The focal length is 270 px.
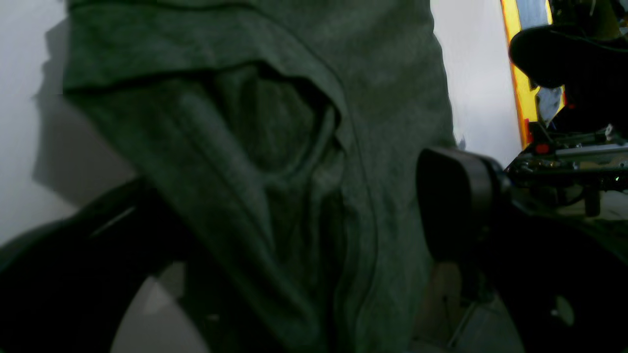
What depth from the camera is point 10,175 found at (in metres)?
0.074
